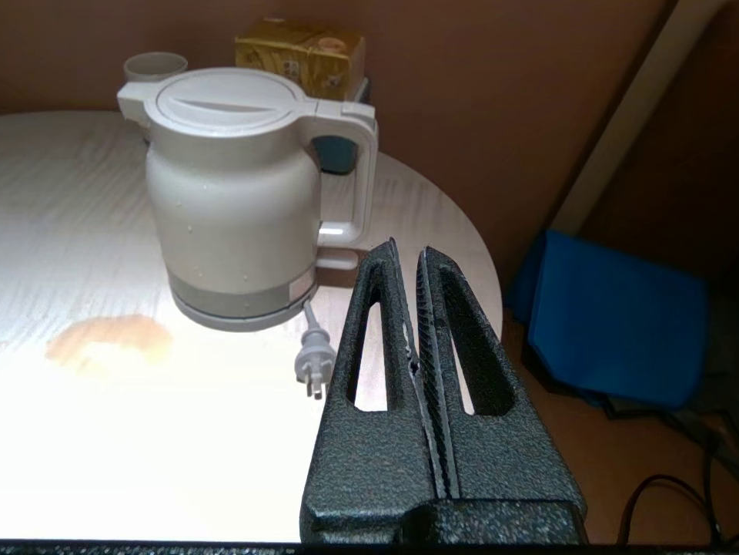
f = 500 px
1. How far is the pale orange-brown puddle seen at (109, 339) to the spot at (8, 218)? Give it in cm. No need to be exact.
22 cm.
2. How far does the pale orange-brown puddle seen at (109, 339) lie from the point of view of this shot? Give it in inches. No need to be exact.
17 in.
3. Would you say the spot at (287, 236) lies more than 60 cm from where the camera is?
No.
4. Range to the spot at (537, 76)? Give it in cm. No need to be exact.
69 cm.
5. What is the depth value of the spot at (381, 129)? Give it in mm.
751 mm.
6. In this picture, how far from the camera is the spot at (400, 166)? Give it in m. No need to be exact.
0.67 m.
